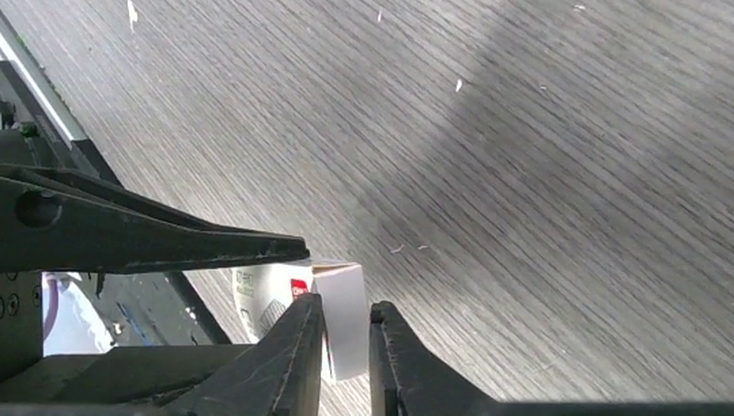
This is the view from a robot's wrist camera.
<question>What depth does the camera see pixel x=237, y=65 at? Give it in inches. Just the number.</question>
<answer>9.1</answer>
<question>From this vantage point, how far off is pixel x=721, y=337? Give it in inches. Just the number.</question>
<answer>4.9</answer>
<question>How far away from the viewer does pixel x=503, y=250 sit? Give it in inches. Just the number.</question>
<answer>6.2</answer>
